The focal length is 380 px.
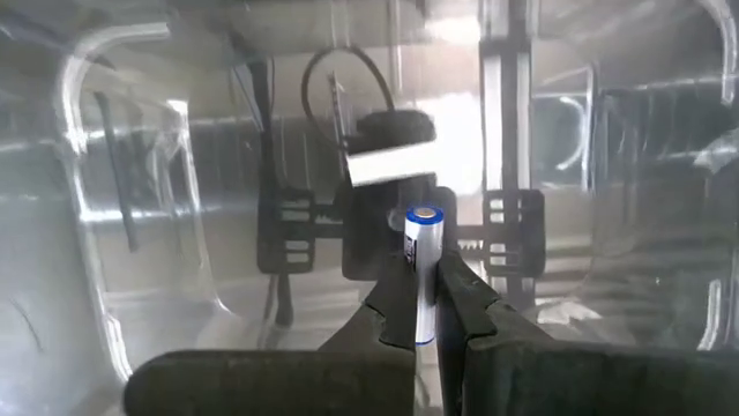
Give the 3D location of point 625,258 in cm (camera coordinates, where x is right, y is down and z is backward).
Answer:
(9.3, 1.8, -13.8)

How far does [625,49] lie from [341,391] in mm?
144

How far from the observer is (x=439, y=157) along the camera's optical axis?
0.133 meters

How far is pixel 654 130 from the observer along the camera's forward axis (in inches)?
5.05

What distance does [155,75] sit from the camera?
0.130 meters

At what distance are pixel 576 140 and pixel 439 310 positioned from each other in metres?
0.092

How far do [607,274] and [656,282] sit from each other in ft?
0.060

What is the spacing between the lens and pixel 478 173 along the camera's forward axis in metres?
0.135

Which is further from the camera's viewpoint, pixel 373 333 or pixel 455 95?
pixel 455 95

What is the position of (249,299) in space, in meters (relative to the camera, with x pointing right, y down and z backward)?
(-0.047, 0.034, -0.142)

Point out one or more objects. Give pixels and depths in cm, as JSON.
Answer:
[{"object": "white-and-blue battery", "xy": [424, 272], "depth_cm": 9.5}]

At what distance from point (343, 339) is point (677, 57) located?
143 mm

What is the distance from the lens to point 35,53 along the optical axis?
0.130m

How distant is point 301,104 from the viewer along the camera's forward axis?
0.427 feet

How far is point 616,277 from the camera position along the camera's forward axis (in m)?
0.140

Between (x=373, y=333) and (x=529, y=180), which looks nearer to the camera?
(x=373, y=333)

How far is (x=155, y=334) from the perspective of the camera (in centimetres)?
14.2

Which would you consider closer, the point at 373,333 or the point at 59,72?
the point at 373,333
